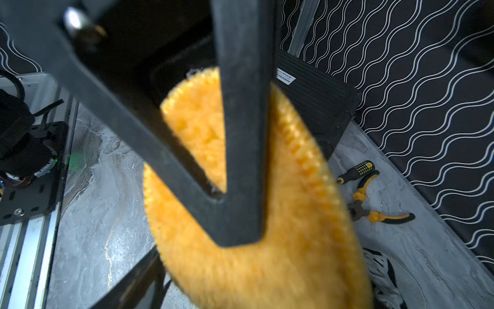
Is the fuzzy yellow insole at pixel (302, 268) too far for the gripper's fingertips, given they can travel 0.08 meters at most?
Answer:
no
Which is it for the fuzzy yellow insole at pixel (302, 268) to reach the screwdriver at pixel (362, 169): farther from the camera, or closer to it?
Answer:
farther
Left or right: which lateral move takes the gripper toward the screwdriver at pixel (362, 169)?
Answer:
right
